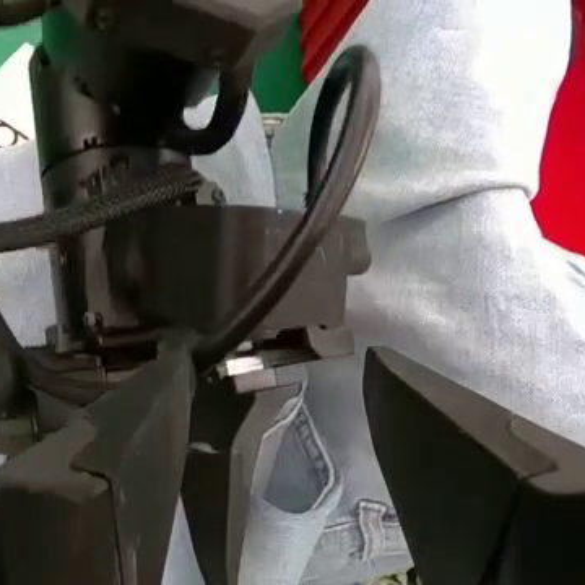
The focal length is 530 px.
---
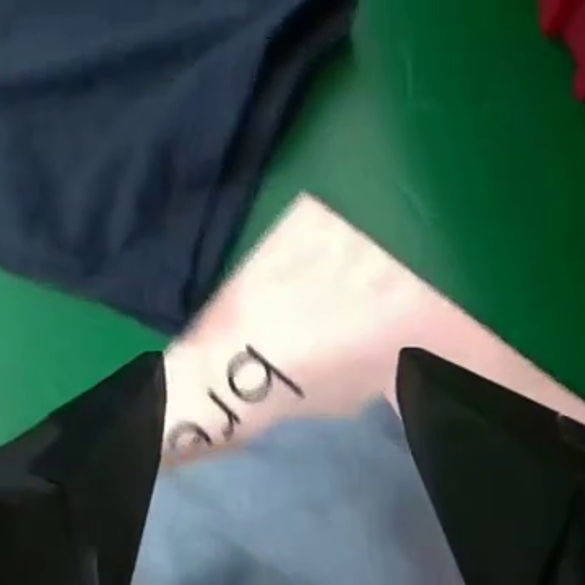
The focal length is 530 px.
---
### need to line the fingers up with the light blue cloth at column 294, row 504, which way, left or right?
From the hand's current position, the light blue cloth at column 294, row 504 is to the right.

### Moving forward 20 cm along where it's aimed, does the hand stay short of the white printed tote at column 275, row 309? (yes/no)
No.

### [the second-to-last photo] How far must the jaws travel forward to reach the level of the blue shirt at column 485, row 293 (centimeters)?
Along the tool axis, the blue shirt at column 485, row 293 sits beyond the tool tip by 13.5 cm.

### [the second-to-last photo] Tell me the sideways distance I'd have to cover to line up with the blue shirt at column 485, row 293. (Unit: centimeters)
Laterally, the blue shirt at column 485, row 293 lies away from the gripper tips by 11.0 cm to the right.

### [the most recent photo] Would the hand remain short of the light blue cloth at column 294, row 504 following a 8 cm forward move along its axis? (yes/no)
No.

